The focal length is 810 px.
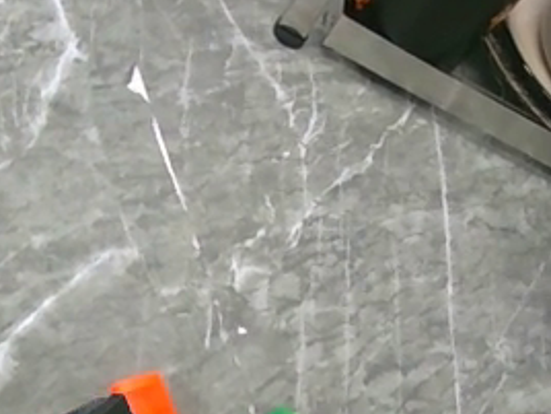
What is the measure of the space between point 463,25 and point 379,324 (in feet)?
0.654

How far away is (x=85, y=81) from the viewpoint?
49.0cm

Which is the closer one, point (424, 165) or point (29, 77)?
point (29, 77)

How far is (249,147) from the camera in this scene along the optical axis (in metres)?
0.512

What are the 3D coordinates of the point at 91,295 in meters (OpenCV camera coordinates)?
(-0.092, 0.046, 0.421)

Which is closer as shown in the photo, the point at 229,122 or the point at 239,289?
the point at 239,289

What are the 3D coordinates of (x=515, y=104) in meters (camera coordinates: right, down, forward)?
(0.175, -0.076, 0.588)

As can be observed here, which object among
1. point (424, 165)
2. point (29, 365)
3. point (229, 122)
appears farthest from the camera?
point (424, 165)

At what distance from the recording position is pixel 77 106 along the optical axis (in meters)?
0.478

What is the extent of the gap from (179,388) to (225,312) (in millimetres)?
52

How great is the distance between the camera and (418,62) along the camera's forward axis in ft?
1.806

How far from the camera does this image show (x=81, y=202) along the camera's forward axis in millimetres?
446

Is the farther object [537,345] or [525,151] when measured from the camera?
[525,151]

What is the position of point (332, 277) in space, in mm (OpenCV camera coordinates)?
(34, 42, 484)

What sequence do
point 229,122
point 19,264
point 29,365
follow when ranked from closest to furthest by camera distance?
point 29,365 < point 19,264 < point 229,122

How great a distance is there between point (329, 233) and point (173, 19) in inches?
6.63

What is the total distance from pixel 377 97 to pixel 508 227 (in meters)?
0.131

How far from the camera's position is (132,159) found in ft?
1.556

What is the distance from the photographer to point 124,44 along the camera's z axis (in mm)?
515

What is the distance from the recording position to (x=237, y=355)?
43.3 centimetres

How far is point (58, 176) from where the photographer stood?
450 mm

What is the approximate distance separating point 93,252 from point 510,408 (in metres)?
0.265

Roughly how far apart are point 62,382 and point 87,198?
0.104 meters
